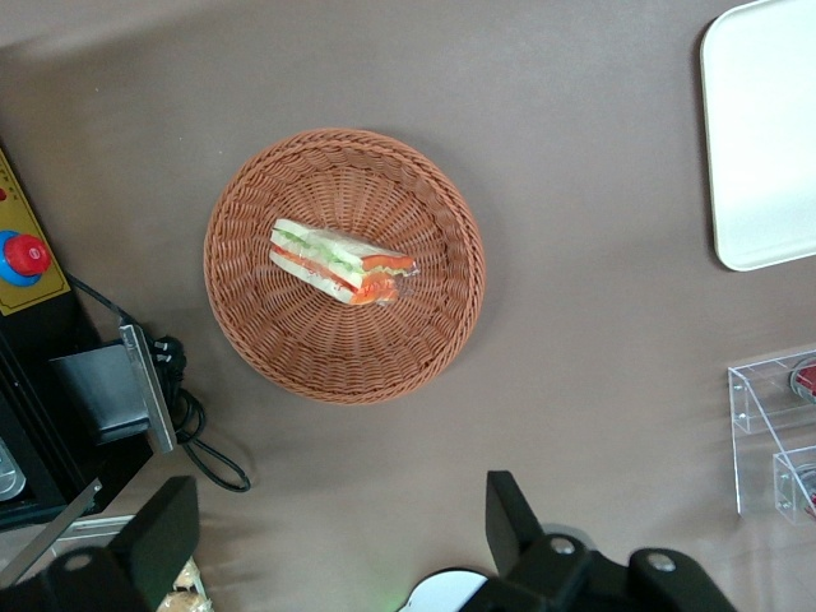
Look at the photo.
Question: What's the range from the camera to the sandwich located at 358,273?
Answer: 43.6 centimeters.

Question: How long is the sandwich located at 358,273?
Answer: 14.1 centimeters.

